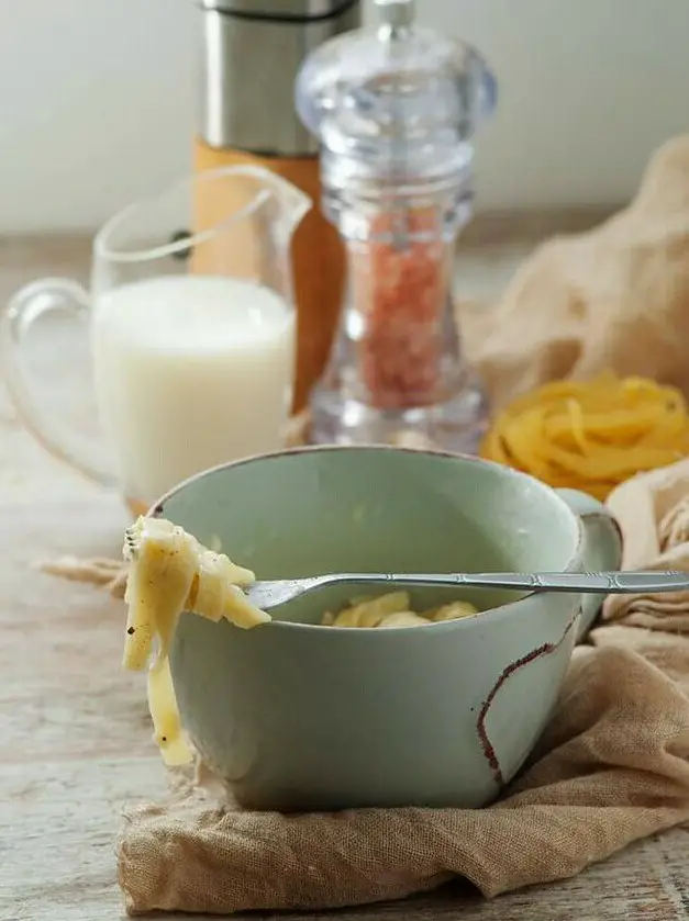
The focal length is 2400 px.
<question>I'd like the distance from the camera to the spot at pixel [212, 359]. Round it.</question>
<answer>87 centimeters</answer>
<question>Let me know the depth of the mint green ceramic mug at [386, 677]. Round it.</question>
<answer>65 centimeters</answer>
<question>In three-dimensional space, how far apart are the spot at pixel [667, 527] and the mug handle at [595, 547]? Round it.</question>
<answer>6 centimeters</answer>
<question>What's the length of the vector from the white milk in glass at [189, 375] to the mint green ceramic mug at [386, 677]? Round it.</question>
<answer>24 centimeters</answer>
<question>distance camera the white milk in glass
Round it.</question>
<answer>87 centimeters</answer>
